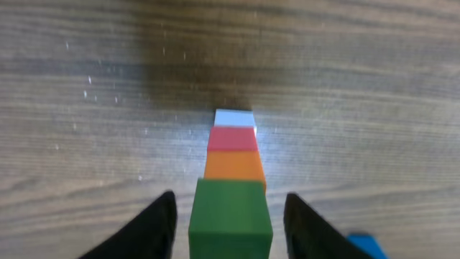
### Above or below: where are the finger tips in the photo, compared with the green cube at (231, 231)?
Above

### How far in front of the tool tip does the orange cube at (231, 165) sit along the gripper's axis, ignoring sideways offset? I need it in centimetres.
1.1 cm

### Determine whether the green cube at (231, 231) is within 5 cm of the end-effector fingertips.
Yes

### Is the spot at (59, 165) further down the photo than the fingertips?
No

